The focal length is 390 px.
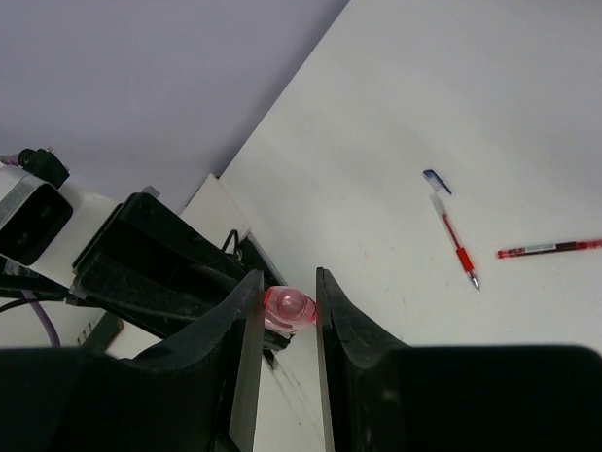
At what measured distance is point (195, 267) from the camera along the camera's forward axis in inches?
9.32

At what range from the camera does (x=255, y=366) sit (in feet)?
0.38

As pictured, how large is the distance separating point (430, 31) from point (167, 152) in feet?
1.60

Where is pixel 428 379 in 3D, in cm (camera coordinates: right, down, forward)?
(1.0, 1.3, 3.1)

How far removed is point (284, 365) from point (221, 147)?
17.05 inches

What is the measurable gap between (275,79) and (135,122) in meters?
0.27

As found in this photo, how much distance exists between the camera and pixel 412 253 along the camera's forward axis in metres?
0.51

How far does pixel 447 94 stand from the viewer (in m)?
0.52

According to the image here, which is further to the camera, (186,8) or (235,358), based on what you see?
(186,8)

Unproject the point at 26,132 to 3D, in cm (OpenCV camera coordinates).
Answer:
(-40.8, -13.9, 57.0)

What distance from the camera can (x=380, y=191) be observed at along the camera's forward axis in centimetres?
55.4

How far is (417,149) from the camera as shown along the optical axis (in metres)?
0.53

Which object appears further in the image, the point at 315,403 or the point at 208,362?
the point at 315,403

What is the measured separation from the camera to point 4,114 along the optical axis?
1.775 ft

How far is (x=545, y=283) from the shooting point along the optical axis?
41.0cm

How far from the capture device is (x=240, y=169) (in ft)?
2.44

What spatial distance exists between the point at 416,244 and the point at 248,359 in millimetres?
436

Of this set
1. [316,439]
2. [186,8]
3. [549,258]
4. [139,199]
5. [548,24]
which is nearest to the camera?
[139,199]

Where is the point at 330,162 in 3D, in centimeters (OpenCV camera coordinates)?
(4.7, -10.2, 61.9)

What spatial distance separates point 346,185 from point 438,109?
16.7cm

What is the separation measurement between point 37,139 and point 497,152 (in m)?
0.66

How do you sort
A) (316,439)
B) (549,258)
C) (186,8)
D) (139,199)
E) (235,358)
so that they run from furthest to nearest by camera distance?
(186,8) > (316,439) > (549,258) > (139,199) > (235,358)

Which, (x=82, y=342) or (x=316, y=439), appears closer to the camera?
(x=316, y=439)
